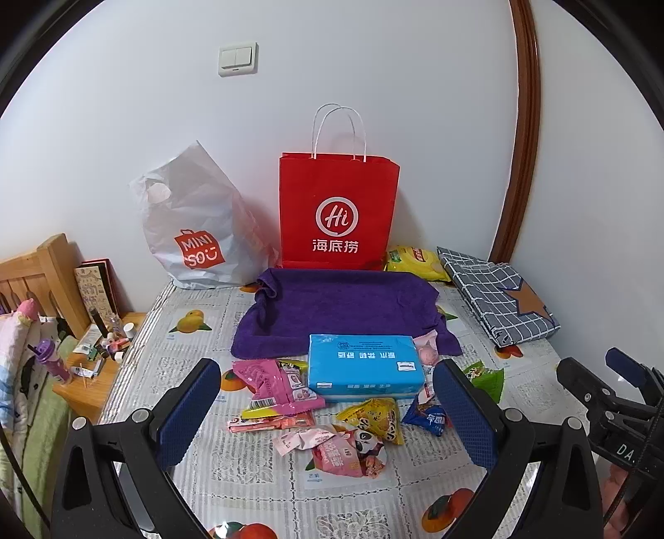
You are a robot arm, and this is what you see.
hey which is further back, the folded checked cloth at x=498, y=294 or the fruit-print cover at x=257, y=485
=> the folded checked cloth
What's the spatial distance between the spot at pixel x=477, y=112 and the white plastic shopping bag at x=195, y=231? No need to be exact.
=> 75cm
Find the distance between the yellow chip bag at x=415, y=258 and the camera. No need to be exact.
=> 60cm
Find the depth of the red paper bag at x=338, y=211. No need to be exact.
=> 48cm
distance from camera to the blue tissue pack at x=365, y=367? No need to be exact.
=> 31cm
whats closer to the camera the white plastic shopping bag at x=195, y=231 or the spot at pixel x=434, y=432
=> the spot at pixel x=434, y=432
